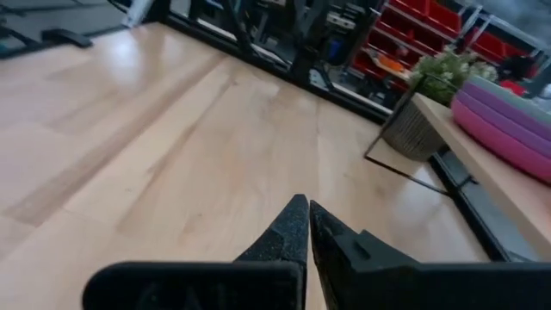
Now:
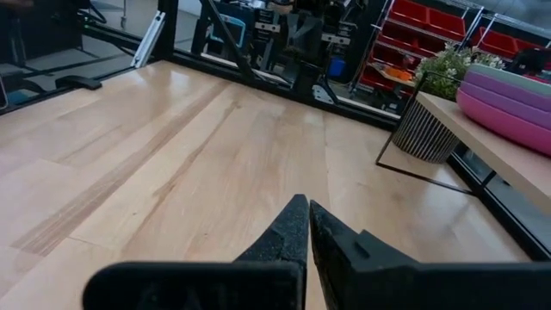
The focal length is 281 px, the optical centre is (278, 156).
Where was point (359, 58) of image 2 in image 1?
[354, 41]
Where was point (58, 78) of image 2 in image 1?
[44, 30]
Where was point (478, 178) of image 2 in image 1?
[454, 180]
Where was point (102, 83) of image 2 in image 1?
[93, 41]
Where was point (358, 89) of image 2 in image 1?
[349, 73]
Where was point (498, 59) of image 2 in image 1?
[491, 69]
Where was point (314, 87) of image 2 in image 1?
[311, 71]
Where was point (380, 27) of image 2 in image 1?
[379, 13]
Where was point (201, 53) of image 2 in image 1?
[198, 19]
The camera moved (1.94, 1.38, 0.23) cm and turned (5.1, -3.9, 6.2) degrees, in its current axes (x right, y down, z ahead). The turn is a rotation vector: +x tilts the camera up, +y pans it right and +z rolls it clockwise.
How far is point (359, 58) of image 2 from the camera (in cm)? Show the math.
Match in image 1: (354, 41)
Lens distortion: small
With the camera's turn undone = (354, 41) rotated by (-5.1, 3.9, -6.2) degrees = (361, 59)
Shift in x = 361 - 359 = 2 px, too small to triangulate
Depth by eye ≈ 361.3 cm
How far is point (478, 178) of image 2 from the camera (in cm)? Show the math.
Match in image 1: (454, 180)
Lens distortion: small
With the camera's turn undone = (454, 180) rotated by (-5.1, 3.9, -6.2) degrees = (487, 186)
Shift in x = 487 - 478 = 9 px, too small to triangulate
Depth by eye ≈ 53.4 cm
